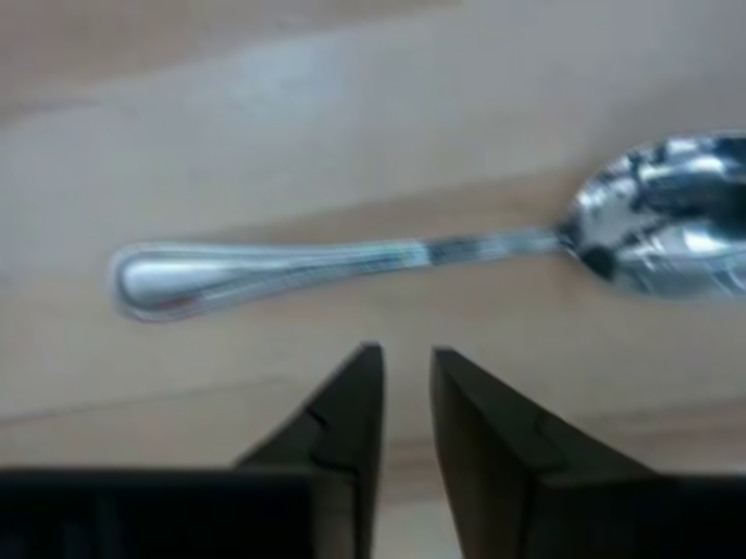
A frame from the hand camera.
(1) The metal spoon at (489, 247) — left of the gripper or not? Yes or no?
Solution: No.
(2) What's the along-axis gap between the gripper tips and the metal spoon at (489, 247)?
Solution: 3.0 cm.
